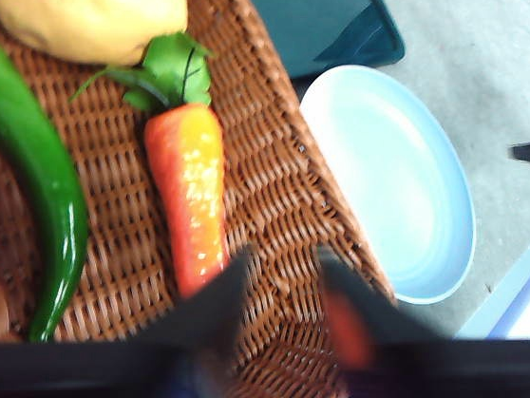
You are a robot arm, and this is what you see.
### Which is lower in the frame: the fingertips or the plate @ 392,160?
the fingertips

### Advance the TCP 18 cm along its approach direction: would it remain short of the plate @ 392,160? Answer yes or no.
yes

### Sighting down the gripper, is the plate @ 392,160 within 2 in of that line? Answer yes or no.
no

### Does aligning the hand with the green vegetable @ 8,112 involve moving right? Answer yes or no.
no

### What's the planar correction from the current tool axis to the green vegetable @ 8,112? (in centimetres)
11.8 to the left, then 3.0 up

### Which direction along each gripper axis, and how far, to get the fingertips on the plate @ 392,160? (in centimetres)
9.7 to the right, then 5.4 down, then 24.9 forward

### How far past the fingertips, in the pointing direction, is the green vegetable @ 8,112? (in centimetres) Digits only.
6.7

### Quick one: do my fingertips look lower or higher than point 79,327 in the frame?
higher

